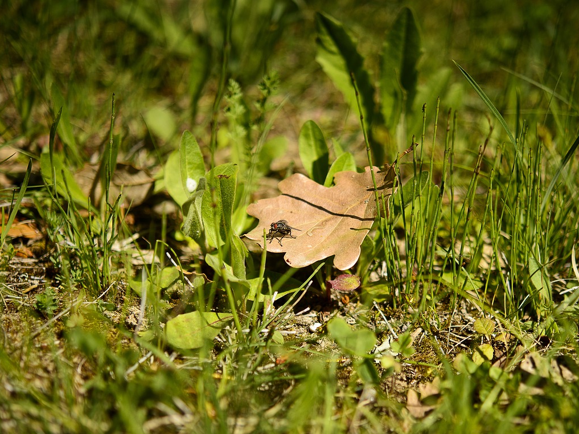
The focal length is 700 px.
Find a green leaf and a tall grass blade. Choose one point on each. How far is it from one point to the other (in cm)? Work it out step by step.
Green leaf: at (398, 68), depth: about 41.1 cm
Tall grass blade: at (489, 105), depth: about 31.8 cm
Gap across the image: about 5.4 cm
Depth gap = 41.1 - 31.8 = 9.3 cm
Straight-line distance = sqrt(gap across the image^2 + depth gap^2) = sqrt(5.4^2 + 9.3^2) = 10.8 cm
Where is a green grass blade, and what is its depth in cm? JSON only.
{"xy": [569, 156], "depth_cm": 32.4}
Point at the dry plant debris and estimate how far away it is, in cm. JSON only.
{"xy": [323, 215], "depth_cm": 34.8}
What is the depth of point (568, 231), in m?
0.352
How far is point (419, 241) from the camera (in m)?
0.340
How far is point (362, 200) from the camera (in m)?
0.343
